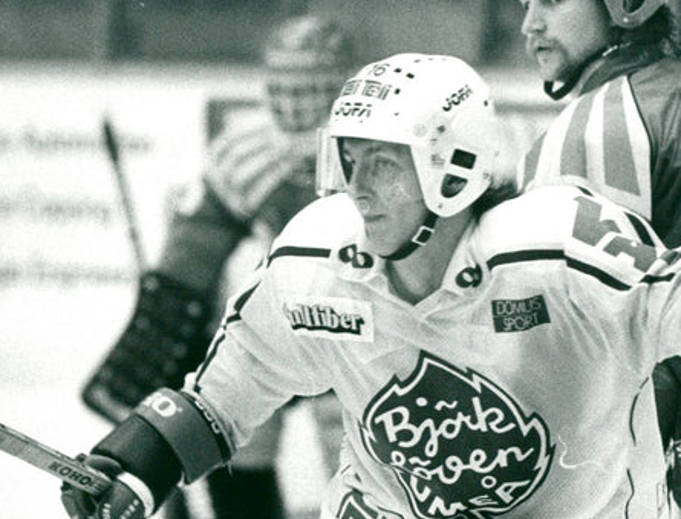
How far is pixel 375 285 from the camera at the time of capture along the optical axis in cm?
499

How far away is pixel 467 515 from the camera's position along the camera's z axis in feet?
16.6

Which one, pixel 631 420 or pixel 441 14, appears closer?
pixel 631 420

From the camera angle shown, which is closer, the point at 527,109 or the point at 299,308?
the point at 299,308

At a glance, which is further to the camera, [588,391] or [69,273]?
[69,273]

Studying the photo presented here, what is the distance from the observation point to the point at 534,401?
493cm

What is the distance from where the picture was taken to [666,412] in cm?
591

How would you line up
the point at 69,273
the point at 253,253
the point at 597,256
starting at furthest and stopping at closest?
the point at 69,273 → the point at 253,253 → the point at 597,256

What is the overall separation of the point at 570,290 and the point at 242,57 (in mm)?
6605

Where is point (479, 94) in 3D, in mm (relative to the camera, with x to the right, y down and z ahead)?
(166, -197, 5046)

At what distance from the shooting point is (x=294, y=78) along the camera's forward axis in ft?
25.7

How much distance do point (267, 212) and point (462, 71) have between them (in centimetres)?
360

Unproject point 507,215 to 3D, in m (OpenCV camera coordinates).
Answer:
(0.19, -0.05, 4.94)

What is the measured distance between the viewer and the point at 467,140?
492cm

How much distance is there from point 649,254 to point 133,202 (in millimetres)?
7432

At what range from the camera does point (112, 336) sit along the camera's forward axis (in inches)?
462

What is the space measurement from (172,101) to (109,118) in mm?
233

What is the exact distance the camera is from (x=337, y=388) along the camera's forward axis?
5.14 metres

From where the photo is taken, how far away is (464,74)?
5030 millimetres

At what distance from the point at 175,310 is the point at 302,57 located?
0.54 metres

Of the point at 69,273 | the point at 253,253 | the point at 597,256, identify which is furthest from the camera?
the point at 69,273

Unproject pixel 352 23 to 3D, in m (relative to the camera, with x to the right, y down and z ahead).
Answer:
(0.03, -0.57, 10.31)

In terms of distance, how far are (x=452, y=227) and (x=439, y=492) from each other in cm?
32
